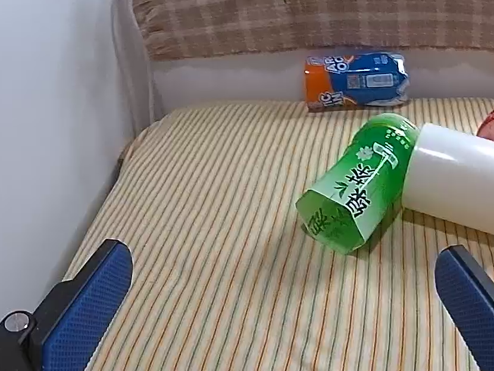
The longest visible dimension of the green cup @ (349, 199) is 0.125 metres.
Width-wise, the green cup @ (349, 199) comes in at 0.053 metres.
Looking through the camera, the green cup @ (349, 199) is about 0.247 metres away.
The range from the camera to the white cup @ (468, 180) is 0.241 metres.
